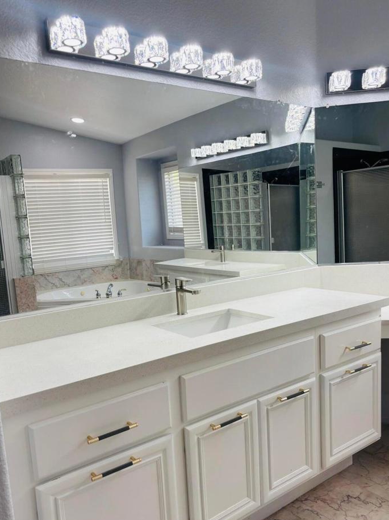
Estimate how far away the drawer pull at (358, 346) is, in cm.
200.1
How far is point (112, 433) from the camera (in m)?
1.283
